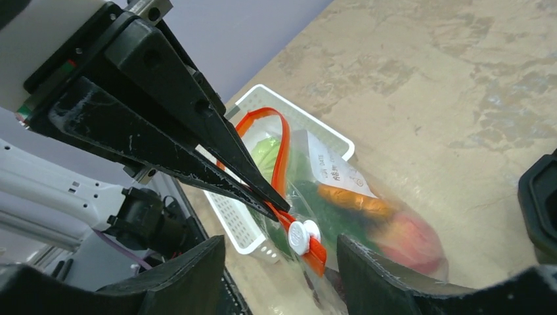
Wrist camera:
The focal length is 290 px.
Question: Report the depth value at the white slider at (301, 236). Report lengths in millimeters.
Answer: 132 mm

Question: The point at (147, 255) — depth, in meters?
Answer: 0.556 m

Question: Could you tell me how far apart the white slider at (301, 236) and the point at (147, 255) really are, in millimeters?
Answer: 528 mm

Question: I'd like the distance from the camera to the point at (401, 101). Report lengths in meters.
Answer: 0.487 m

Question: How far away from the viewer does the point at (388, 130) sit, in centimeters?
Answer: 46.6 cm

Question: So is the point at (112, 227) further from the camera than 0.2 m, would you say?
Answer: yes

